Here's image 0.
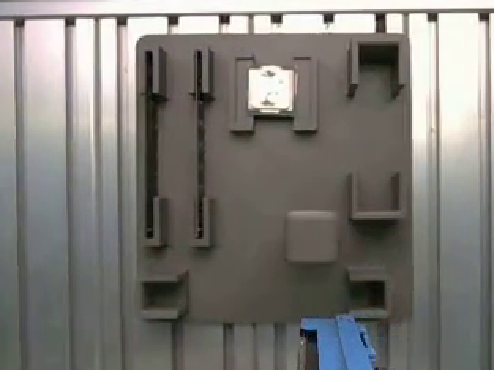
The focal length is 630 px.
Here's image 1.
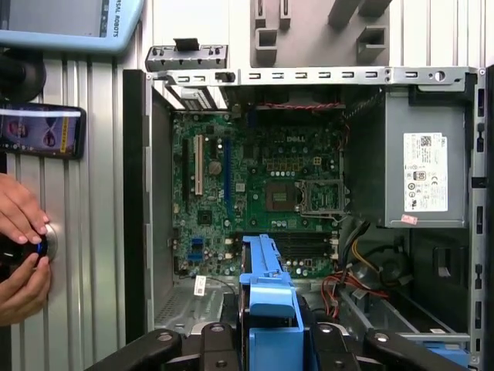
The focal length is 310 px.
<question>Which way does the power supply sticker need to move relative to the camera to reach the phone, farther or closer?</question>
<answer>Farther</answer>
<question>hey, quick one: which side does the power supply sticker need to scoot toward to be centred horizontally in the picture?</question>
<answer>Left</answer>
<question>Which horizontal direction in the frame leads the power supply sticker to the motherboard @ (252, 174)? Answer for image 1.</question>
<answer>Left</answer>
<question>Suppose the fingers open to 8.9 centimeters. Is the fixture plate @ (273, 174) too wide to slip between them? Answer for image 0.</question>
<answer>Yes</answer>
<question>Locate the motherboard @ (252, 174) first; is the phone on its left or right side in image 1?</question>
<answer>Left</answer>
